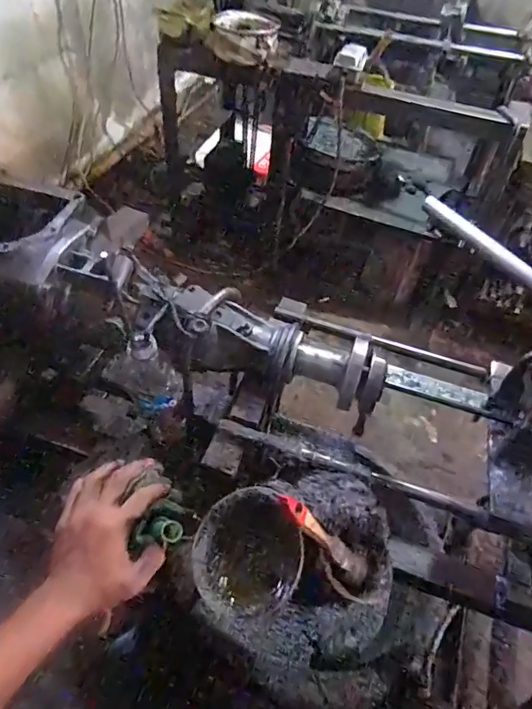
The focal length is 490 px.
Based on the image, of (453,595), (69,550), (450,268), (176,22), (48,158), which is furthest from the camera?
(48,158)

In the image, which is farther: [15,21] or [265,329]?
[15,21]

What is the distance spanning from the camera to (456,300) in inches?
60.75

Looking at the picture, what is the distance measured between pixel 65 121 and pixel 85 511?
70.06 inches

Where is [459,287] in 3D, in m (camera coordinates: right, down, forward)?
(0.604, -0.210, 1.535)

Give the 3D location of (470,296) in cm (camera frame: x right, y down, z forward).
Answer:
(63.4, -18.1, 151.9)

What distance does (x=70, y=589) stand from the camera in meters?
0.462

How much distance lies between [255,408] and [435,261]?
1178 mm

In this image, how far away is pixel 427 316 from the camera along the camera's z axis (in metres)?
1.615

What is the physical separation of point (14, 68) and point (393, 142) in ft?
4.230

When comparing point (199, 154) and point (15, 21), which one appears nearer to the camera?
point (15, 21)

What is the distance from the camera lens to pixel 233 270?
1704 millimetres

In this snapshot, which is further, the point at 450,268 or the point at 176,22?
the point at 450,268

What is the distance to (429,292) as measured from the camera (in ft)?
5.242

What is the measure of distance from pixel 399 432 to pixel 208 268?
845mm

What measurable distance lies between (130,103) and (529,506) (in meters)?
2.251

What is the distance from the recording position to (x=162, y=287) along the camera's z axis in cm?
59.2

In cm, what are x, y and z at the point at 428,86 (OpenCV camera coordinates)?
(52.7, -86.7, 159.0)

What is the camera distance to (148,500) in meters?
0.529

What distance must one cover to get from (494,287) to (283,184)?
72.3 cm

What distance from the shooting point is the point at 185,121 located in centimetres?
242.7

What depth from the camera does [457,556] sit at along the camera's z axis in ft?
1.879

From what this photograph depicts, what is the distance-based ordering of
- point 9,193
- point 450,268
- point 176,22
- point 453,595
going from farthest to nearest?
point 450,268
point 176,22
point 9,193
point 453,595
